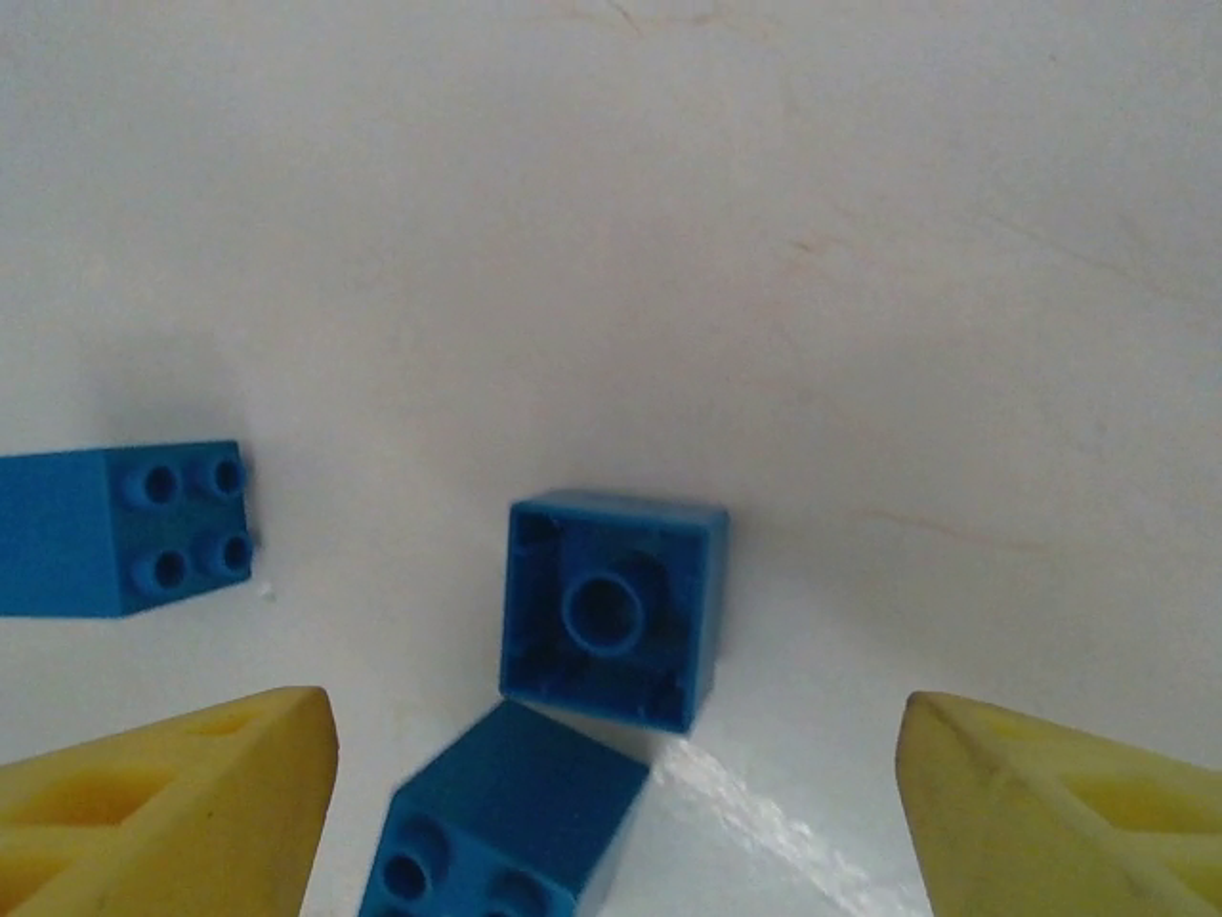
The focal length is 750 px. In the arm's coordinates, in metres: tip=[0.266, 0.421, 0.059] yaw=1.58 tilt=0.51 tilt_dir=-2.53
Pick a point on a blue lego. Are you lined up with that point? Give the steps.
Blue lego: pixel (111, 533)
Going straight down, the gripper lands at: (660, 672)
Error right in the picture ~ -0.100 m
Error up in the picture ~ 0.018 m
Picture right, in the arm's axes = (cos(yaw), sin(yaw)) = (cos(1.58), sin(1.58)) = (-0.009, 1.000)
Picture up, in the arm's axes = (-sin(yaw), cos(yaw)) = (-1.000, -0.009)
Move = error right * picture right + error up * picture up = -0.100 * (-0.009, 1.000) + 0.018 * (-1.000, -0.009) = (-0.017, -0.100) m
New position = tip + move = (0.266, 0.421) + (-0.017, -0.100) = (0.249, 0.321) m
Length of the move = sqrt((-0.017)**2 + (-0.100)**2) = 0.101 m
Lined up (within 0.02 m)? 0.101 >= 0.02, so no
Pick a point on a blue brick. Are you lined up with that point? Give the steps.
Blue brick: pixel (510, 822)
Going straight down, the gripper lands at: (660, 672)
Error right in the picture ~ -0.020 m
Error up in the picture ~ -0.022 m
Picture right, in the arm's axes = (cos(yaw), sin(yaw)) = (cos(1.58), sin(1.58)) = (-0.009, 1.000)
Picture up, in the arm's axes = (-sin(yaw), cos(yaw)) = (-1.000, -0.009)
Move = error right * picture right + error up * picture up = -0.020 * (-0.009, 1.000) + (-0.022) * (-1.000, -0.009) = (0.022, -0.020) m
New position = tip + move = (0.266, 0.421) + (0.022, -0.020) = (0.288, 0.401) m
Length of the move = sqrt(0.022**2 + (-0.020)**2) = 0.030 m
Lined up (within 0.02 m)? 0.030 >= 0.02, so no
